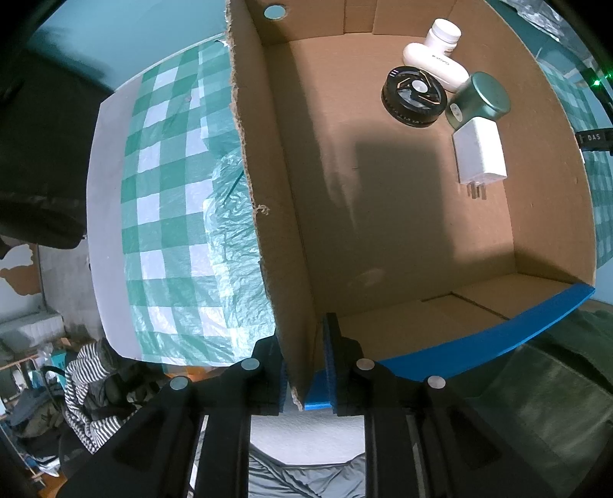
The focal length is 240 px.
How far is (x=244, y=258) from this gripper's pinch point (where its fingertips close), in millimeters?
90

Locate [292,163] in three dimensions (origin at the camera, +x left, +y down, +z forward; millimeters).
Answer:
(10, -78, 183)

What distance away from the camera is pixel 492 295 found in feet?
0.460

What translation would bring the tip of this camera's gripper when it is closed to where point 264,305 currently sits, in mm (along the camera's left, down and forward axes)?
(34, 6, 67)

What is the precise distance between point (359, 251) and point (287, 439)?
451 mm

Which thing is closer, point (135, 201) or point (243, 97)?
point (243, 97)

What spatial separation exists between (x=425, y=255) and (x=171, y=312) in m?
0.245

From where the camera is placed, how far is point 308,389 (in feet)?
0.318

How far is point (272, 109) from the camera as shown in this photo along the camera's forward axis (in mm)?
169

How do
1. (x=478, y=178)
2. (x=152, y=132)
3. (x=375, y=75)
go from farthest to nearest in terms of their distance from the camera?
(x=152, y=132), (x=375, y=75), (x=478, y=178)

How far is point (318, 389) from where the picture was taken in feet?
0.319

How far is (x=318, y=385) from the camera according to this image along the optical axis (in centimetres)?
10.1

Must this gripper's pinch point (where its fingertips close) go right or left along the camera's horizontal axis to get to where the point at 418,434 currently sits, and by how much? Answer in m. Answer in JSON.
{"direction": "right", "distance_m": 0.037}

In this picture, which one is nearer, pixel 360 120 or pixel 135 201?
pixel 360 120

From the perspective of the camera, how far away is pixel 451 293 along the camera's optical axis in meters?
0.177

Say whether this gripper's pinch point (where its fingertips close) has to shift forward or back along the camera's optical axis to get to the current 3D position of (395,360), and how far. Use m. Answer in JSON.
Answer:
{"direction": "back", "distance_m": 0.034}

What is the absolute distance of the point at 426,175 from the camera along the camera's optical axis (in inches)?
6.90

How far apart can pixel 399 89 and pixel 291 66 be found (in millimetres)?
109

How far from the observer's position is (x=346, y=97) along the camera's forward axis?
6.90 inches

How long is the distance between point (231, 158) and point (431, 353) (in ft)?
0.678

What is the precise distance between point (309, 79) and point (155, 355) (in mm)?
334

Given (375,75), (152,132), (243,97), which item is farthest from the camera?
(152,132)

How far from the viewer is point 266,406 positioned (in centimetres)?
6.6

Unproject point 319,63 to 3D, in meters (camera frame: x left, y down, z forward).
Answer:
(-0.015, -0.193, 0.174)

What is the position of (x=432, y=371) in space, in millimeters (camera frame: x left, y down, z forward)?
(-56, 50, 83)

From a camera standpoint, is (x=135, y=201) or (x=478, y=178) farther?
(x=135, y=201)

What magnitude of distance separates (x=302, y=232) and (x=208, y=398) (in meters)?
0.143
